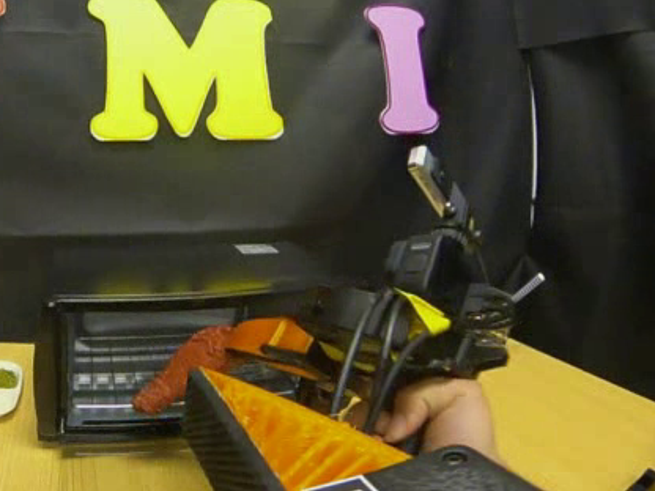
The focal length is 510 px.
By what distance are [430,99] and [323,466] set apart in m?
0.96

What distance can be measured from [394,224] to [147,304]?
25.00 inches

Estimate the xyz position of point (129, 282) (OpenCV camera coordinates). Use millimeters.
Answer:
(-179, 41, 438)

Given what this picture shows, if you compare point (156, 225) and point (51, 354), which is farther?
point (156, 225)

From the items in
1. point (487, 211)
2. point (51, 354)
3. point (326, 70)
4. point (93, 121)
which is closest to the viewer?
point (51, 354)

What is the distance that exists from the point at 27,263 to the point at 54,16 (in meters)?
0.45

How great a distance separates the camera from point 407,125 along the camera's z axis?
3.068 ft

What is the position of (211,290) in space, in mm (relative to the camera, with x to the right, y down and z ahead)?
(-103, 46, 446)

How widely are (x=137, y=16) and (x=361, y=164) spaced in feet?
1.57

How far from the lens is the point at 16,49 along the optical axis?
584mm

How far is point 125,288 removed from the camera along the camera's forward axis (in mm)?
416

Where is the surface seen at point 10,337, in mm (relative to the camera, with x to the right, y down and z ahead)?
(-469, 181, 657)

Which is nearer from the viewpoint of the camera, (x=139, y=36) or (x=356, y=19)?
(x=139, y=36)

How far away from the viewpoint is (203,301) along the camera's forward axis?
0.43 meters

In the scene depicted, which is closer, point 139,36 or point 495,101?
point 139,36

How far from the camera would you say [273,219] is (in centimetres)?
83.5

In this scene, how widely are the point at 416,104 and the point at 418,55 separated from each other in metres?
0.11

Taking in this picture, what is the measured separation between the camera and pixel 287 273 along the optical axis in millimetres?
525

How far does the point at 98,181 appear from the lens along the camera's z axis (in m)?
0.68

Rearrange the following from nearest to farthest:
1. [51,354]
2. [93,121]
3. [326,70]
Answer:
1. [51,354]
2. [93,121]
3. [326,70]

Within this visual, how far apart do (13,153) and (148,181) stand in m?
0.21

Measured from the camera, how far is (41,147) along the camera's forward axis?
0.63 metres

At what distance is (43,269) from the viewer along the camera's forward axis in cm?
65.8
